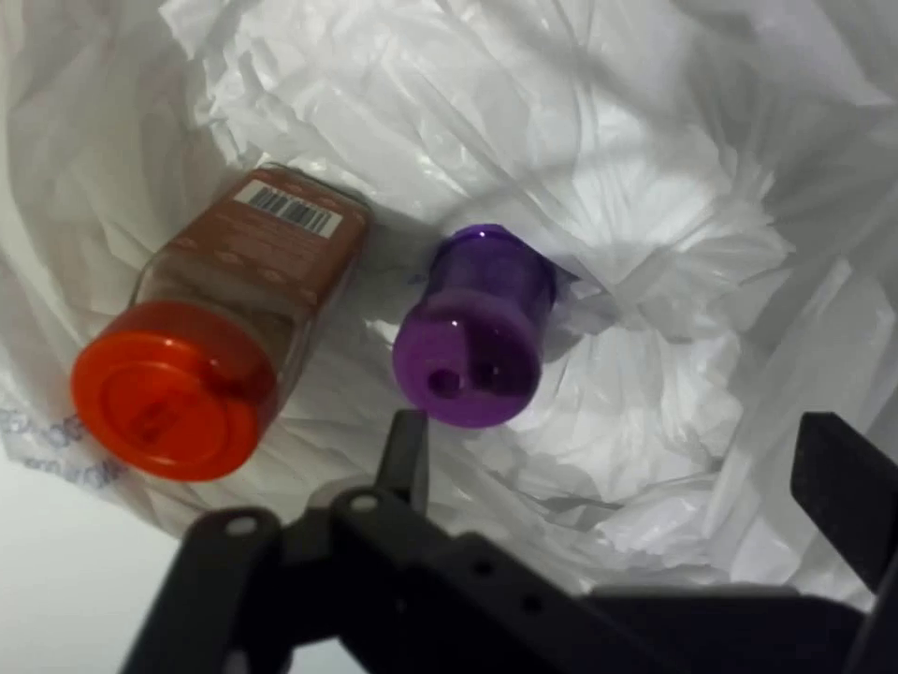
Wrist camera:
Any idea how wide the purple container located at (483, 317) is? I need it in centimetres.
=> about 3.9 centimetres
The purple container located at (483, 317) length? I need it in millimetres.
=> about 65 millimetres
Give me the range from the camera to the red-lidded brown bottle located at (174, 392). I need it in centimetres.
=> about 15.2 centimetres
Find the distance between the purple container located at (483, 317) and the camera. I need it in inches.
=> about 7.5 inches
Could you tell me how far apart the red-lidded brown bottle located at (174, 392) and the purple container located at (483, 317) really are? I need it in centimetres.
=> about 8.1 centimetres
